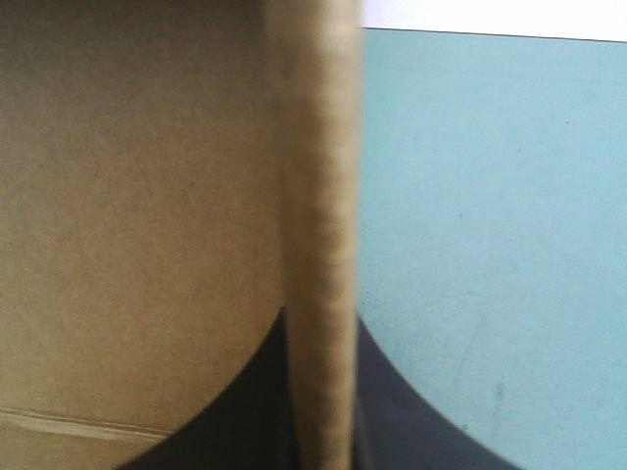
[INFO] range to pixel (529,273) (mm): 405
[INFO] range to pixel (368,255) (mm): 433
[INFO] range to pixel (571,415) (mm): 356
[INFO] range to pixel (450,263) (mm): 419
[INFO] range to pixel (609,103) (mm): 464
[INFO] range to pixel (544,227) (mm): 421
